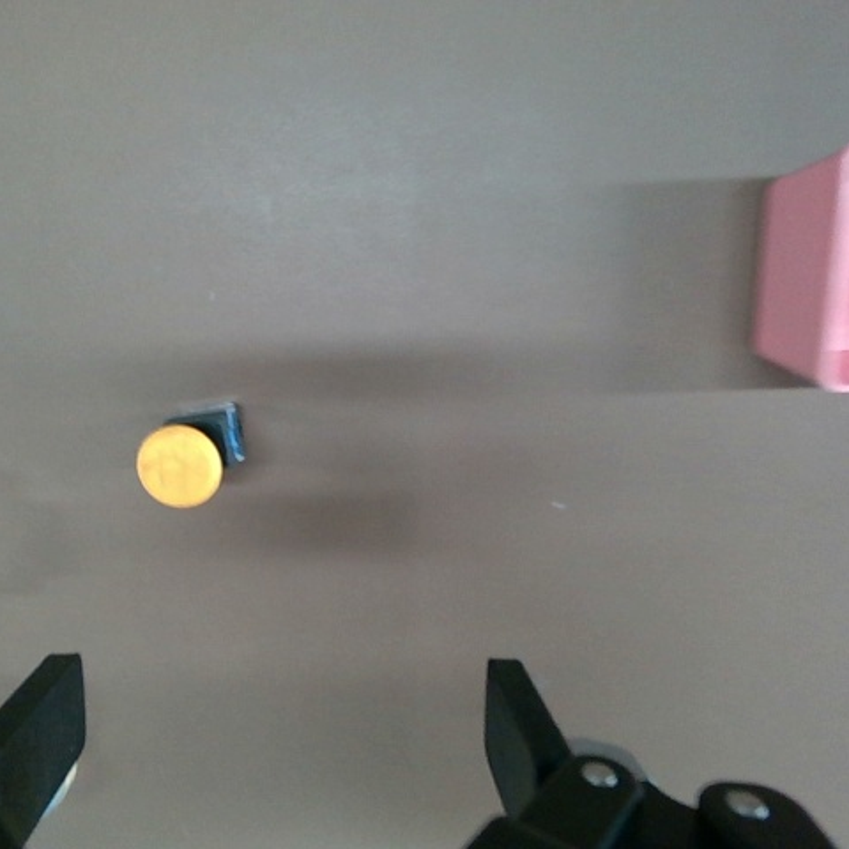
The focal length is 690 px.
To point the jaws dead-on at the pink box at (835, 266), how much should they move horizontally and vertically in the end effector's frame? Roughly is fine. Answer in a sentence.
That's 231 mm to the right and 114 mm up.
Distance from the jaw tips to the yellow button at (183, 466) along the approach axis? Roughly is fine. Tell me briefly.
Something like 159 mm.
The yellow button at (183, 466) — how much sideways and how much up or down to line up? Roughly is fine. Tell me briefly.
Approximately 59 mm to the left and 24 mm up.
Tell me how much farther the gripper must advance to line up with the pink box at (835, 266). Roughly is fine. Tell me briefly.
About 146 mm along the axis.
